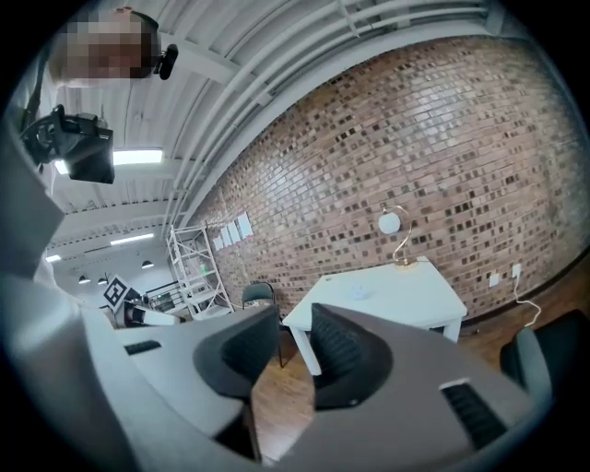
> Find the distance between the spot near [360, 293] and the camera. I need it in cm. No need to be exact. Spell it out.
sixty-three centimetres
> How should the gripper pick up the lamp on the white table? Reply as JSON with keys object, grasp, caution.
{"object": "table lamp", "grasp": "close gently on the thin stem near the base and keep it upright", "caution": "avoid squeezing the round white shade and check for a cord before lifting"}
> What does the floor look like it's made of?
Wood or wood-look planks.
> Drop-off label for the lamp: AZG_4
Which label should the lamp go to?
The lamp should go to AZG_4.
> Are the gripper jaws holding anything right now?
No, the jaws are open with nothing between them.
